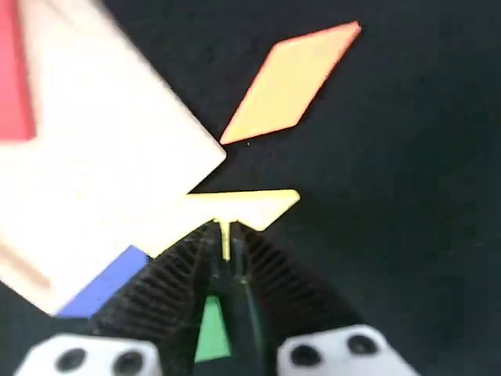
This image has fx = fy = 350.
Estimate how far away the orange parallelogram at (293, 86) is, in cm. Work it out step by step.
Real span ≈ 2.8 cm
Opposite edges: (262, 64), (312, 99)
Span in pixels = √((312 - 262)² + (99 - 64)²) = 61 px
Depth = focal length × real span / span in pixels = 350 × 2.8 / 61 = 16.1 cm
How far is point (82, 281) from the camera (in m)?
0.18
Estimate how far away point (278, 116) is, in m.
0.17
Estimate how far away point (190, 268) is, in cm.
10.4
